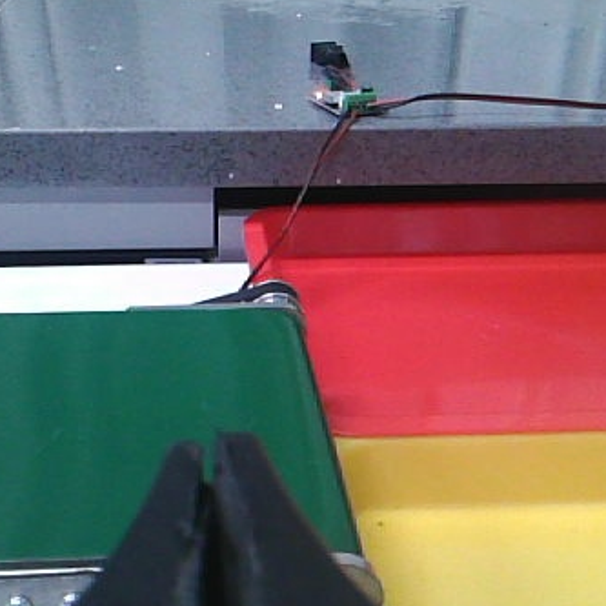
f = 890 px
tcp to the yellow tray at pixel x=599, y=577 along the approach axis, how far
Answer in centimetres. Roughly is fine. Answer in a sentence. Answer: Measured along the approach axis, the fingertips are short of the yellow tray at pixel x=599, y=577 by 17cm.
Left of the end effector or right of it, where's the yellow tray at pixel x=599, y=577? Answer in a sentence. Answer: In the photo, the yellow tray at pixel x=599, y=577 is found to the right of the gripper.
